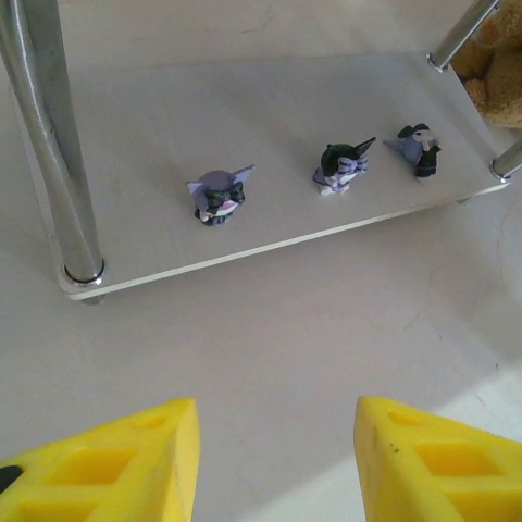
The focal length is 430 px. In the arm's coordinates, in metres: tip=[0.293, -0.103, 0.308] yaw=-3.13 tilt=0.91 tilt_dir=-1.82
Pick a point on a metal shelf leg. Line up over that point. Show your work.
Metal shelf leg: pixel (47, 143)
Spot straight below the gripper: (167, 443)
Gap right in the picture ≈ -0.073 m
Gap up in the picture ≈ 0.102 m
Picture right, in the arm's axes = (cos(yaw), sin(yaw)) = (cos(-3.13), sin(-3.13)) = (-1.000, -0.012)
Picture up, in the arm's axes = (-sin(yaw), cos(yaw)) = (0.012, -1.000)
Move = gap right × picture right + gap up × picture up = -0.073 × (-1.000, -0.012) + 0.102 × (0.012, -1.000) = (0.074, -0.101) m
Target = tip + move = (0.293, -0.103) + (0.074, -0.101) = (0.367, -0.204) m
Length of the move = √(0.074² + (-0.101)²) = 0.125 m
Already lined up (within 0.02 m)? 0.125 ≥ 0.02, so no
